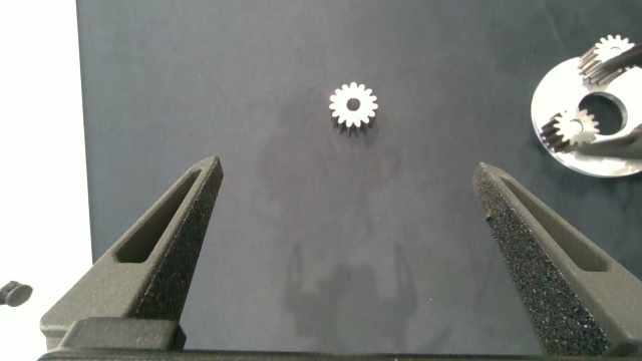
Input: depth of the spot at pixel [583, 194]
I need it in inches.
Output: The depth is 13.6in.
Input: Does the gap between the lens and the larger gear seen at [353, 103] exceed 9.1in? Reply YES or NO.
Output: YES
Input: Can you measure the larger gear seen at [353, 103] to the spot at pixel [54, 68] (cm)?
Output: About 39.3cm, straight-line.
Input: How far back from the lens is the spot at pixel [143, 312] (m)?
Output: The camera is 0.070m from the spot at pixel [143, 312].
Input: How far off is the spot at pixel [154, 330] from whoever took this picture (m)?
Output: It's about 0.063m away.
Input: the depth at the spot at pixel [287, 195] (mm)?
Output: Looks like 366mm.
